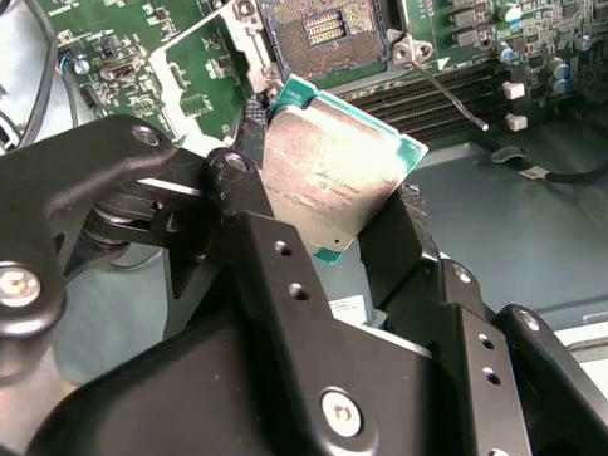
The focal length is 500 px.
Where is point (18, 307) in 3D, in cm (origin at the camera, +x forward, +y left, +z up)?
(6.1, 3.5, -1.0)

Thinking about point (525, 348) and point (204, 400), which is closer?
point (204, 400)

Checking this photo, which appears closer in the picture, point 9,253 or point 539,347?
point 9,253

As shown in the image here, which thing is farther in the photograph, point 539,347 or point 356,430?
point 539,347

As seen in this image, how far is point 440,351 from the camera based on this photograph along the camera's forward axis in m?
0.098

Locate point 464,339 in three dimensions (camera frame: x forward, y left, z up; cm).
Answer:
(9.5, -3.0, -2.1)

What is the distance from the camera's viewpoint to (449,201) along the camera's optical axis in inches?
10.72

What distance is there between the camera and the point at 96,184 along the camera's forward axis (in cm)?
8.8

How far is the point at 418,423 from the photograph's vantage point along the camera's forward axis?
3.12 inches

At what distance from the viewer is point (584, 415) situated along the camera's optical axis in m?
0.094

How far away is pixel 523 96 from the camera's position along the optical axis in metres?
0.268

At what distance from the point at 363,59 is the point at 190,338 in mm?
224

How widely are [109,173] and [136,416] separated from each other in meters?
0.049

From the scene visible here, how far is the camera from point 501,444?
0.075 meters

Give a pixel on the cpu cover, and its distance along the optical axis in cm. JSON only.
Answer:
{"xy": [171, 83], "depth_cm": 21.8}

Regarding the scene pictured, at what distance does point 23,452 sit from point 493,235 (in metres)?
0.226

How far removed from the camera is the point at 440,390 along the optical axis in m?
0.088

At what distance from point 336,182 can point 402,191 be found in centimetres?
2.0
